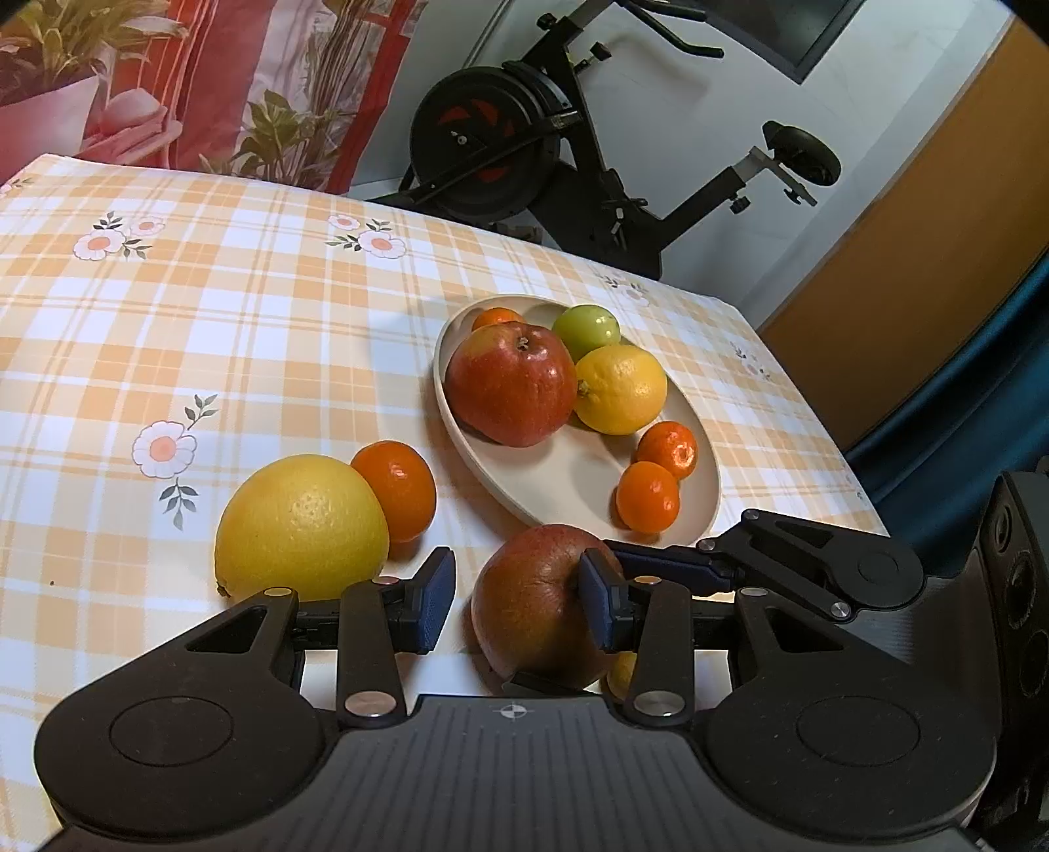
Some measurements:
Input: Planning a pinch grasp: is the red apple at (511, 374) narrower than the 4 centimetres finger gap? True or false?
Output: false
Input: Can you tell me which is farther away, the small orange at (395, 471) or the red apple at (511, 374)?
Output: the red apple
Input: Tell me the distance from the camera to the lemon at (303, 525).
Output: 13.8 centimetres
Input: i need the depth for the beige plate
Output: 26.5 centimetres
